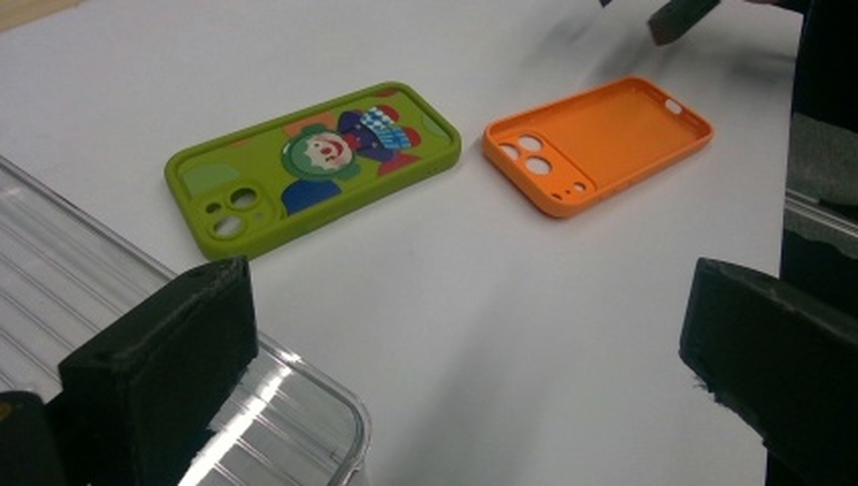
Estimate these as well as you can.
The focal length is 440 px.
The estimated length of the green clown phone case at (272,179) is 15.0 centimetres.
